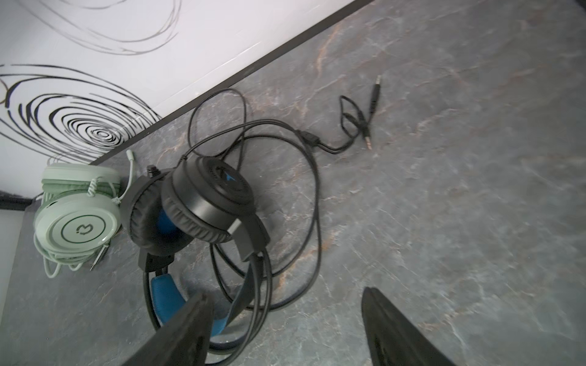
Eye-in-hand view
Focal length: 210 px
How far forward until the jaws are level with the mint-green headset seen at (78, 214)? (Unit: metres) Roughly 0.203 m ahead of the tips.
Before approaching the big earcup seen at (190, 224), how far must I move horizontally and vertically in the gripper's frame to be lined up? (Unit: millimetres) It's 90 mm to the left and 35 mm down.
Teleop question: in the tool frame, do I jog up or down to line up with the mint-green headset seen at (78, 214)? You'd move down.
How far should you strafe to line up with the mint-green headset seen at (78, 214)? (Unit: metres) Approximately 0.317 m to the left.
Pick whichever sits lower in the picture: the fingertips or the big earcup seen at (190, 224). The fingertips are lower in the picture.
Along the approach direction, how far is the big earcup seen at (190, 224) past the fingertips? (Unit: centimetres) 9.9 cm.
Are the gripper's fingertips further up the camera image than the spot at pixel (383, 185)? No.
